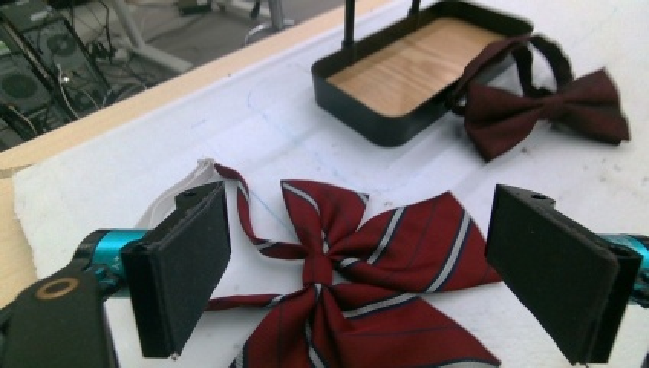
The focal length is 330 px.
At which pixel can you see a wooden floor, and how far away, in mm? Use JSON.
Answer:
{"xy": [406, 71], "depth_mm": 299}

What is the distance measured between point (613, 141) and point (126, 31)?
5.925 feet

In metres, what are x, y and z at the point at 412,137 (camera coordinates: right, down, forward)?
(0.067, -0.036, 0.255)

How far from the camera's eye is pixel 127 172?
9.76 inches

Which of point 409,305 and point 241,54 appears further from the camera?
point 241,54

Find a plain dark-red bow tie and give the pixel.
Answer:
(548,105)

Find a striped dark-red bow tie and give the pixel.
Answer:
(360,282)

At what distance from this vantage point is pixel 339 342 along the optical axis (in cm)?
15.3

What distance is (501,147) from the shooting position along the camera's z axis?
23.3cm

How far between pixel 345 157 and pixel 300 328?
12.9 centimetres

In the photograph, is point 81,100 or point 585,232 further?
point 81,100

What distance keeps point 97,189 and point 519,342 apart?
0.925ft

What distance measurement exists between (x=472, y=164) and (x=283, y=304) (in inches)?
6.43

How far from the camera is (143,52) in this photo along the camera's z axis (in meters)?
1.524

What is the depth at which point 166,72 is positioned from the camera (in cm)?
148.7

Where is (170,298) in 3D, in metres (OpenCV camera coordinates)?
(-0.031, 0.023, 0.067)

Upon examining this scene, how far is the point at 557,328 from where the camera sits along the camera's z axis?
0.239ft

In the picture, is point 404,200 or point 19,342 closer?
point 19,342

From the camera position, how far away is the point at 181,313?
71mm

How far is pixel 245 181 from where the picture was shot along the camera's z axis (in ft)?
0.766
